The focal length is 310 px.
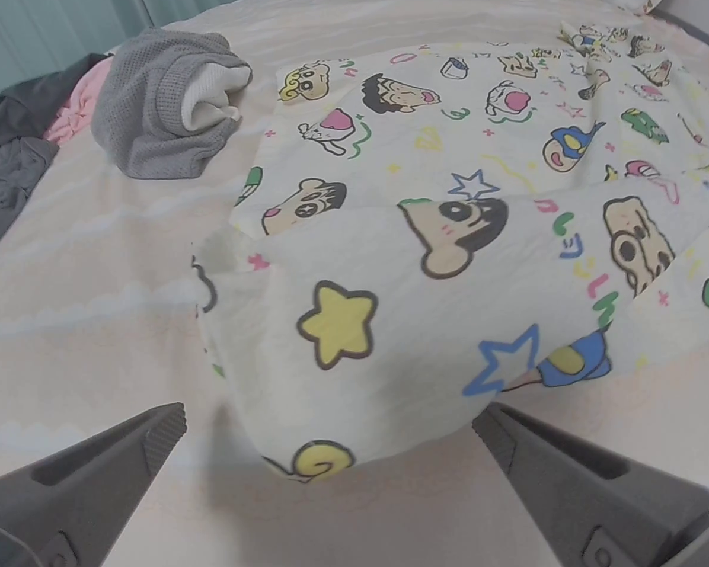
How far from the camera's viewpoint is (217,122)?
0.703 feet

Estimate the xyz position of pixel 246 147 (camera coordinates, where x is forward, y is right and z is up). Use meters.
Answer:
(0.209, -0.081, 0.102)

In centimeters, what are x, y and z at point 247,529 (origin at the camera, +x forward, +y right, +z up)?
(8.4, -3.4, -8.4)

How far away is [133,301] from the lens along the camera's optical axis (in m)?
0.143

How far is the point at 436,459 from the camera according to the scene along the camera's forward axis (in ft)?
0.302

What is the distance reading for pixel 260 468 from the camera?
9.5 cm

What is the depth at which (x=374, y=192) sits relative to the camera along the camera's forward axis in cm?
15.6

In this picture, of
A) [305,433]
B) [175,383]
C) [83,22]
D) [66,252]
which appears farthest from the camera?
[83,22]

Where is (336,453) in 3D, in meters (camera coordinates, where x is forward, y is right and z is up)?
(0.078, -0.004, -0.046)

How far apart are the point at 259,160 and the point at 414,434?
180mm

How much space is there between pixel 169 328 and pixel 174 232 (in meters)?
0.068

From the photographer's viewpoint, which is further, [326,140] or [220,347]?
[326,140]

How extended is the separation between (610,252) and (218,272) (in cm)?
13.1

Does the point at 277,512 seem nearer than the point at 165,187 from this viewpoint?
Yes

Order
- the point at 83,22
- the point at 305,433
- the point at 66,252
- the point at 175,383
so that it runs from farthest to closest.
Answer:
the point at 83,22 > the point at 66,252 > the point at 175,383 > the point at 305,433

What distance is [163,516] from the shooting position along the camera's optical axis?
3.39 inches

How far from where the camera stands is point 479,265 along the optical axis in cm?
8.5

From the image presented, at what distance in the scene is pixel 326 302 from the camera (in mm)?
81

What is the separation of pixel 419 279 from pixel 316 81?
0.210 m

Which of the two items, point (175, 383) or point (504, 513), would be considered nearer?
point (504, 513)

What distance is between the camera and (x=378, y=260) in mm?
83

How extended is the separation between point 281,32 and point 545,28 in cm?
39.8

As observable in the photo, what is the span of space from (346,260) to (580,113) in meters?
0.237
